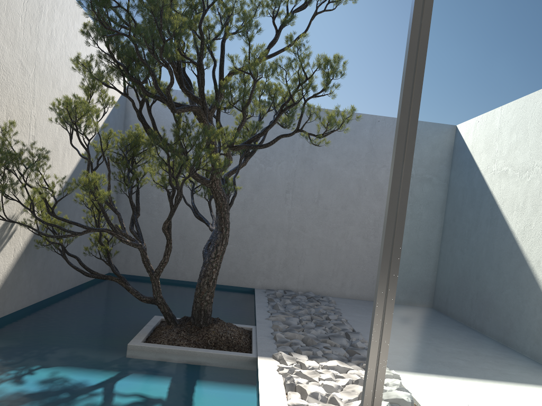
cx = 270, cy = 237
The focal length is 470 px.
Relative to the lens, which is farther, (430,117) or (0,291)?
(0,291)

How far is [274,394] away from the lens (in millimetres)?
2912

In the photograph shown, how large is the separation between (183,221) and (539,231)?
20.0ft

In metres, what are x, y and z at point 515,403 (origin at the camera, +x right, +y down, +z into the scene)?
(0.57, 0.39, 1.10)

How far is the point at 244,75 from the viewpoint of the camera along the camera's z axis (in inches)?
123

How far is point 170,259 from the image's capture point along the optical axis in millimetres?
6885

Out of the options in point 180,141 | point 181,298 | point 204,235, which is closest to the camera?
point 180,141

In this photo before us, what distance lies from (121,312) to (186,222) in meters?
2.36

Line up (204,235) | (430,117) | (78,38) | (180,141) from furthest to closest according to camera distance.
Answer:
(204,235) → (78,38) → (180,141) → (430,117)

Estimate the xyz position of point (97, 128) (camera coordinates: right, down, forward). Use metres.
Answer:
(-1.32, -0.82, 3.55)

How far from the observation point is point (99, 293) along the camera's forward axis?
5.57m

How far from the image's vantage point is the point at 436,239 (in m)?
1.07

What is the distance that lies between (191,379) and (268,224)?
3995 millimetres

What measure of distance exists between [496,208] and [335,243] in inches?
233

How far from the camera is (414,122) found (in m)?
1.04

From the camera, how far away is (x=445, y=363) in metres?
1.09

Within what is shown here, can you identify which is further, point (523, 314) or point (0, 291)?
point (0, 291)

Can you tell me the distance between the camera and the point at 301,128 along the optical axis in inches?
121

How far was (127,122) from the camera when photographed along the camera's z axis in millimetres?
6761

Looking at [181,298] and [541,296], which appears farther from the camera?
[181,298]

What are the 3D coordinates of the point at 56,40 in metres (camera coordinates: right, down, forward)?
(-1.98, -1.81, 4.32)

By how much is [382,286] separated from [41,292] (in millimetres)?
4375

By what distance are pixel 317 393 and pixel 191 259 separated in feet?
14.1
